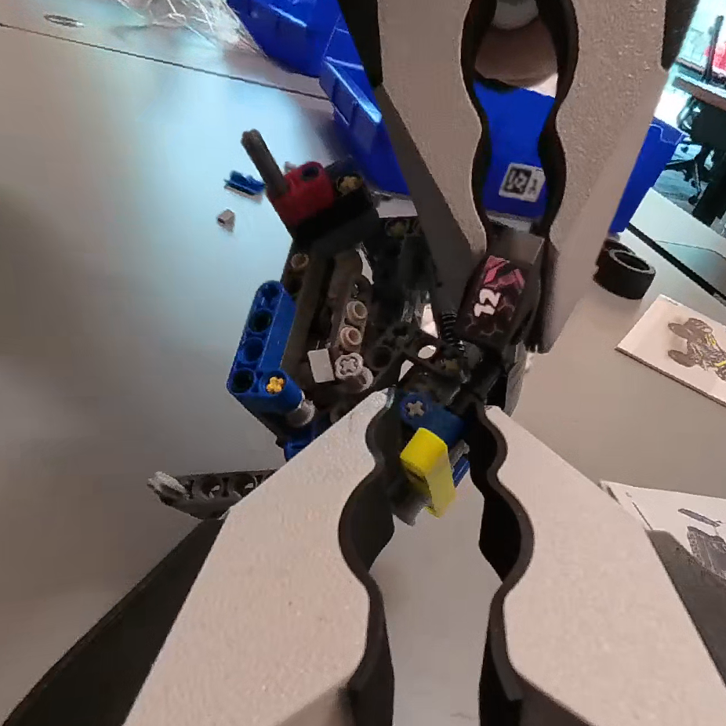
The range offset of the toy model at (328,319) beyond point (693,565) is 3.4 in.
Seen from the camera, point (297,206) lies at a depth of 6.5 in.
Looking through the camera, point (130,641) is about 2.9 in away.
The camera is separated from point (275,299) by 6.2 in.
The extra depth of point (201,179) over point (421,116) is 13.0 in.
